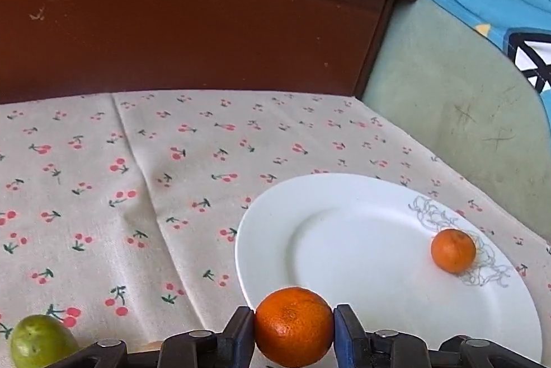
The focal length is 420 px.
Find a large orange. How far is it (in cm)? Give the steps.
Pixel: (295, 321)
Endpoints: (294, 287), (294, 367)
Apparent size = 367 − 287 = 80 px
Actual size ≈ 2.7 cm
Distance = focal length × actual size ÷ apparent size = 420 × 2.7 ÷ 80 = 14.2 cm
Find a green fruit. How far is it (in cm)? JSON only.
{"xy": [39, 339], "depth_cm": 13.1}
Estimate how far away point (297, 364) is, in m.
0.13
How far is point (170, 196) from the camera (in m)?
0.26
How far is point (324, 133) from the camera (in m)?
0.39
